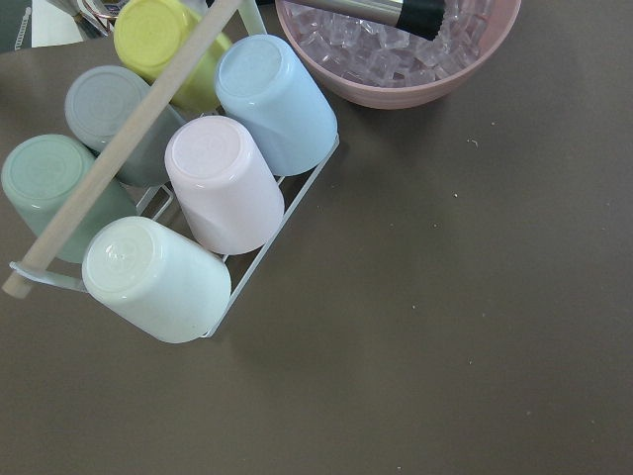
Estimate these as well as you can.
Of point (225, 204) and point (178, 436), the one farther from the camera is point (178, 436).
The camera is separated from point (147, 259) by 11 inches.
From the viewpoint of this photo, point (371, 98) is 15 inches away.
Of point (300, 368) and point (225, 156), the more distant from the viewpoint is point (300, 368).
